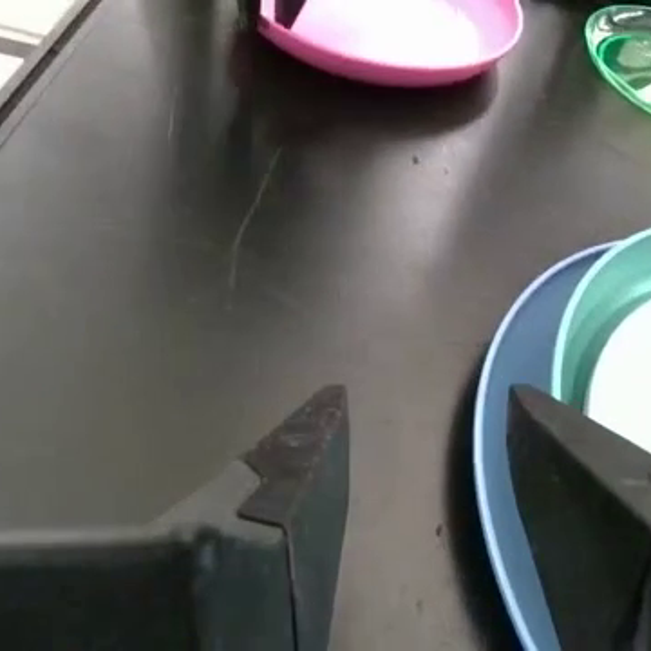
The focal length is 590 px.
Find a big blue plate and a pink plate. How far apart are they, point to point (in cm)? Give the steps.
Big blue plate: at (518, 364), depth ≈ 24.7 cm
Pink plate: at (413, 44), depth ≈ 39.8 cm
Difference in the image plane ≈ 21.1 cm
Depth difference = 39.8 - 24.7 = 15.1 cm
Straight-line distance = √(difference in the image plane² + depth difference²) = √(21.1² + 15.1²) = 25.9 cm
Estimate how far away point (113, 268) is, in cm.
25.1
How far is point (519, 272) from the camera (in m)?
0.293
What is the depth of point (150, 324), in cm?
23.9
